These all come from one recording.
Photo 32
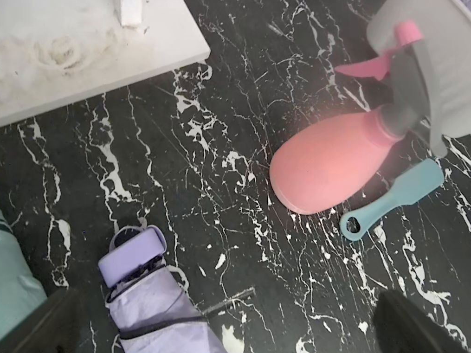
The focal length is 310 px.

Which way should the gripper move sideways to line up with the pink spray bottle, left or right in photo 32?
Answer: right
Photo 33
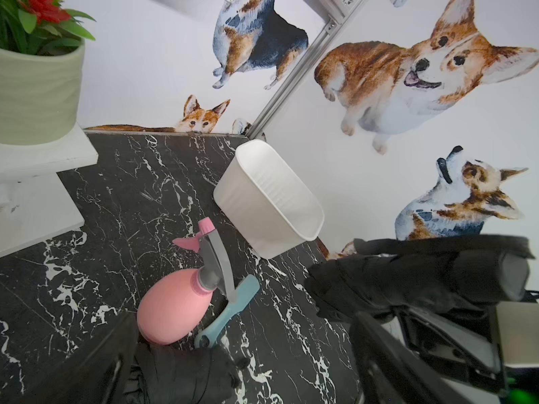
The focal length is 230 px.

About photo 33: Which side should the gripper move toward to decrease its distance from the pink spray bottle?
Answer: left
